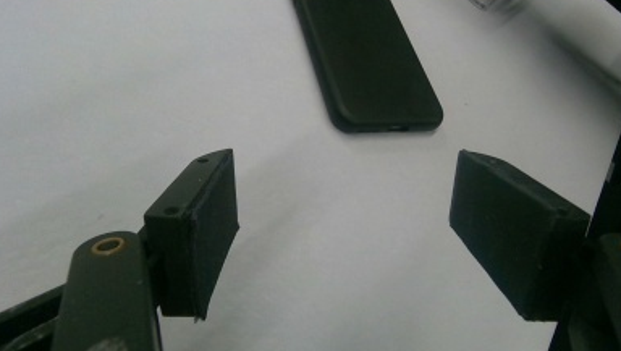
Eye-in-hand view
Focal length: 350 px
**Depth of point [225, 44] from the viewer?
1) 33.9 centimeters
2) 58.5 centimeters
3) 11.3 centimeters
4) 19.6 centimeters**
4)

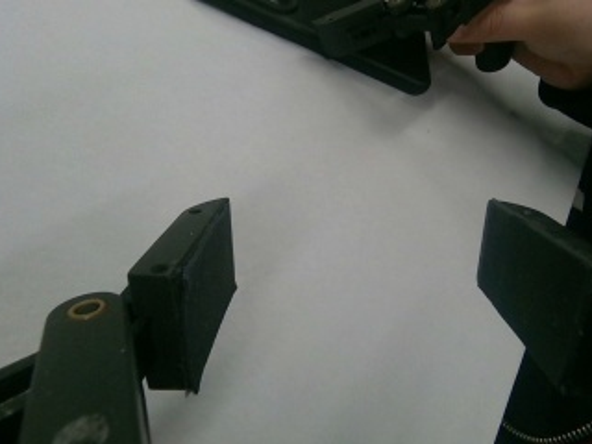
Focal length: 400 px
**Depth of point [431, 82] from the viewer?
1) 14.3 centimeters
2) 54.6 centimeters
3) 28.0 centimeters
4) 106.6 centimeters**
3)

